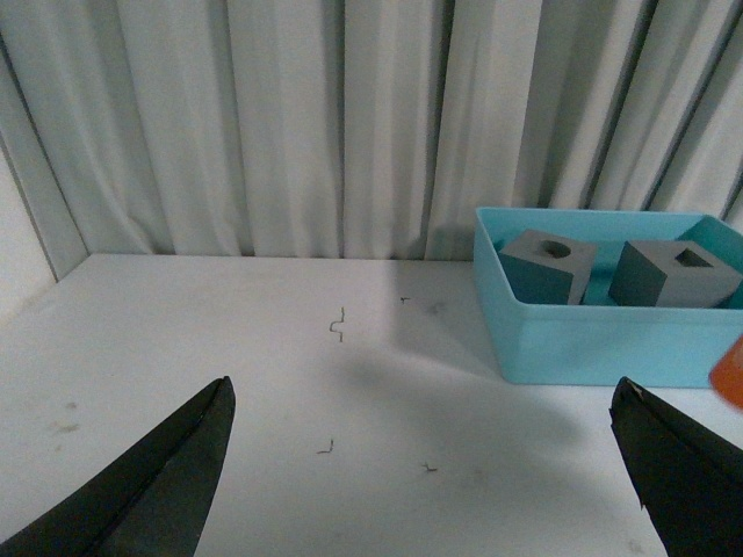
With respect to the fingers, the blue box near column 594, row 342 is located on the right.
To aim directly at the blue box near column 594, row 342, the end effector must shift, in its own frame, down.
